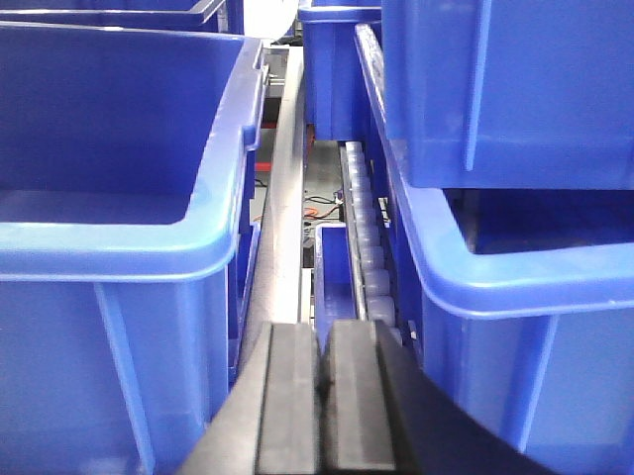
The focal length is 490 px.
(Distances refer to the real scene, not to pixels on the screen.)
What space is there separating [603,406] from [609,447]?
37mm

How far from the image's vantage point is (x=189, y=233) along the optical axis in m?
0.178

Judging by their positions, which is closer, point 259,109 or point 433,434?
point 433,434

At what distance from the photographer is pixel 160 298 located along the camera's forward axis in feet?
0.613

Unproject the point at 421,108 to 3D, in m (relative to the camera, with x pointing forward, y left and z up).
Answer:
(0.250, -0.054, 0.057)

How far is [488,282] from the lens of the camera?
0.172 m

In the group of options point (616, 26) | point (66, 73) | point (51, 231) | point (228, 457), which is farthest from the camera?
point (66, 73)

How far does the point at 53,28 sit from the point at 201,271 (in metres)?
0.368

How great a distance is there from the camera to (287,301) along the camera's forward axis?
0.371 metres

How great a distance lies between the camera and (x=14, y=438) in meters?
0.239

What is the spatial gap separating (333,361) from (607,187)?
9.60 inches

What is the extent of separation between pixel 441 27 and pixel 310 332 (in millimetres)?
176

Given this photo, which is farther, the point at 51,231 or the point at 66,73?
the point at 66,73

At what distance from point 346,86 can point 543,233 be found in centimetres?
29.5

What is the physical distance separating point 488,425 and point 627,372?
65mm

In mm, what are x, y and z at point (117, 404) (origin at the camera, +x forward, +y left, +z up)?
(227, 91, -85)

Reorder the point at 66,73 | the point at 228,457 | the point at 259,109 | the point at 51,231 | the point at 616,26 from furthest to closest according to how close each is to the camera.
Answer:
the point at 66,73
the point at 259,109
the point at 616,26
the point at 51,231
the point at 228,457

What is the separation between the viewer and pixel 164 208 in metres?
0.505

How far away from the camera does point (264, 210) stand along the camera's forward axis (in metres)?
0.499

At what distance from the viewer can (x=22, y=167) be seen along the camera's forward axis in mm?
507

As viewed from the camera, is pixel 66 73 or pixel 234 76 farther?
pixel 66 73

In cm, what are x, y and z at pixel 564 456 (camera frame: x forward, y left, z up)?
(24.5, -12.4, -11.8)

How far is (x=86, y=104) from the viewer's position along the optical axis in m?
0.469
